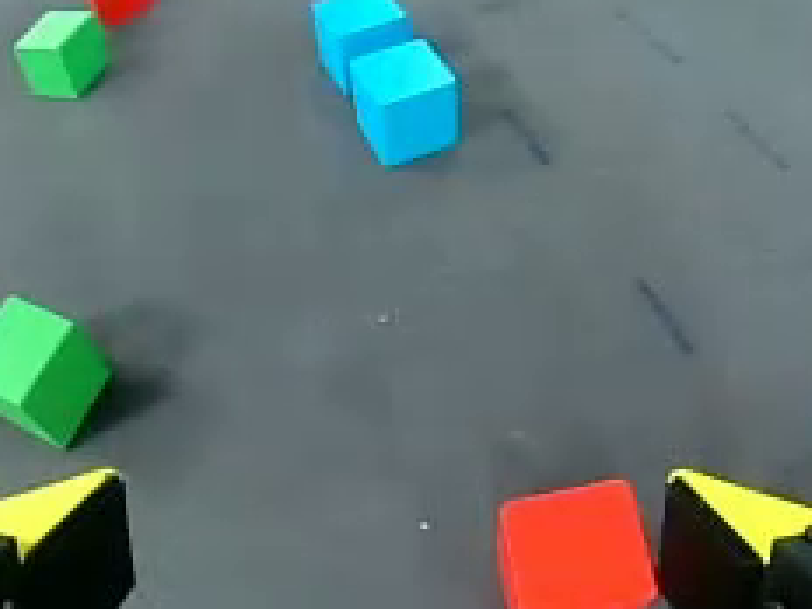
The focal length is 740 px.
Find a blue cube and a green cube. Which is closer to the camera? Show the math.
Blue cube: at (404, 89), depth ≈ 25.1 cm
Green cube: at (36, 369), depth ≈ 18.5 cm
Depths: 18.5 < 25.1
Closer to the camera: green cube
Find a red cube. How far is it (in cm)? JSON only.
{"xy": [575, 547], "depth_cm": 14.7}
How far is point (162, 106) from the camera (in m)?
0.301
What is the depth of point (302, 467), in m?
0.194
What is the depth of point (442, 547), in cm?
17.7
